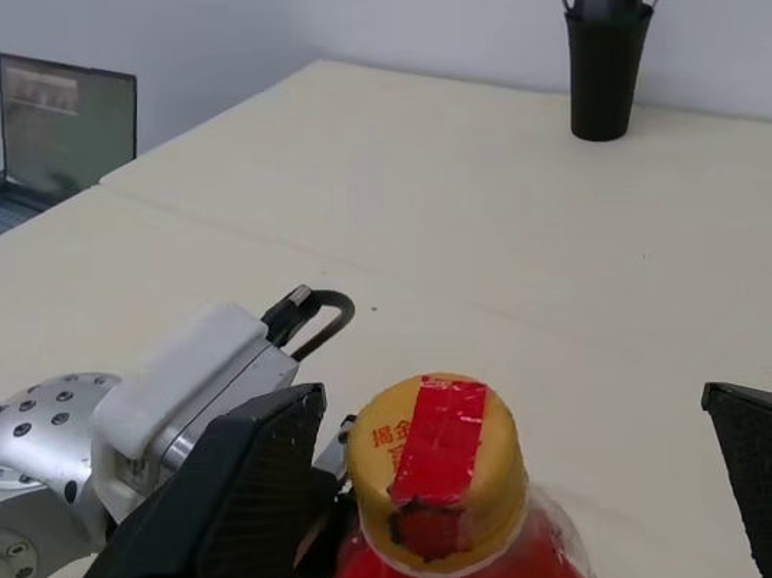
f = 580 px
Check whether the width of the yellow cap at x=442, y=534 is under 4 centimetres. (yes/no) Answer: yes
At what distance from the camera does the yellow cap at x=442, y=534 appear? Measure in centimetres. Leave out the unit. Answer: 9
